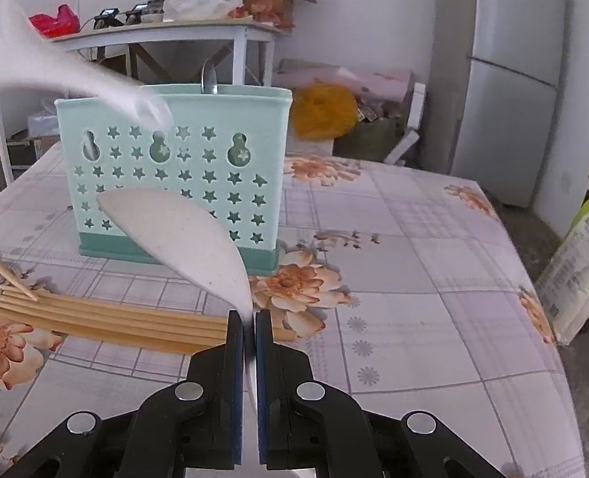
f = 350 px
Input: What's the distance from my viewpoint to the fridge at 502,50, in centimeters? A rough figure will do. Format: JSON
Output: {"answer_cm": 129}
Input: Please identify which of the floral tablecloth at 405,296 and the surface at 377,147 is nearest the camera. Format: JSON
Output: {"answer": "floral tablecloth at 405,296"}
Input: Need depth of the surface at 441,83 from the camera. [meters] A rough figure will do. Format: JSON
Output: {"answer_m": 1.71}
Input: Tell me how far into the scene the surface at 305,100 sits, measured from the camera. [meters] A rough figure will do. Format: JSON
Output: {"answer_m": 1.63}
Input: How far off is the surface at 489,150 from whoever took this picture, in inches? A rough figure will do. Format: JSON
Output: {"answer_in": 61}
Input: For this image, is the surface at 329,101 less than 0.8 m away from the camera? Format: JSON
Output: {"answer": false}
